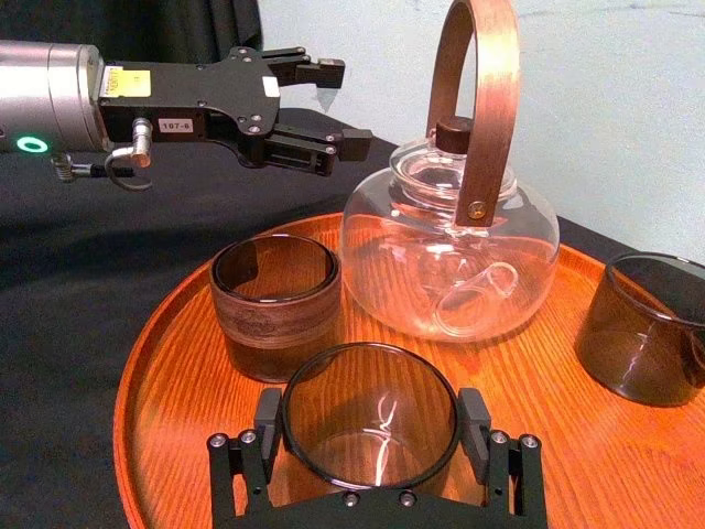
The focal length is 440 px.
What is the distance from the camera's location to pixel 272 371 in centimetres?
23.5

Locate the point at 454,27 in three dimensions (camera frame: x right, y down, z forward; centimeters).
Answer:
(5.9, -14.5, 25.6)

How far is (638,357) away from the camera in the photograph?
0.225 m

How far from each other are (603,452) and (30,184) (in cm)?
58.2

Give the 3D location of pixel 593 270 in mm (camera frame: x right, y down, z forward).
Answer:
(181, -1, 328)

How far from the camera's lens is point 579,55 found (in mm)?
380

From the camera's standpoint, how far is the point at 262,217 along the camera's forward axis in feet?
1.361

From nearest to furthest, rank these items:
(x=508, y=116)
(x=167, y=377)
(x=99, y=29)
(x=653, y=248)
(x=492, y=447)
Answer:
(x=492, y=447)
(x=508, y=116)
(x=167, y=377)
(x=653, y=248)
(x=99, y=29)

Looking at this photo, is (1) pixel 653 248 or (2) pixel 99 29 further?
(2) pixel 99 29

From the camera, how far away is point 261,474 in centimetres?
14.3

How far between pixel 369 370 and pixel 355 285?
9.3 cm

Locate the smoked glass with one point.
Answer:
(369, 442)

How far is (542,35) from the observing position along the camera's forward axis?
40.1 centimetres

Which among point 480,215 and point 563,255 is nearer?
point 480,215

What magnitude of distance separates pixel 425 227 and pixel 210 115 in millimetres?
141

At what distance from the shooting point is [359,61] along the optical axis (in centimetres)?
62.8

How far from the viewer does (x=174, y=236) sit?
38.6 cm

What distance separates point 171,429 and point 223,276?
0.084 m
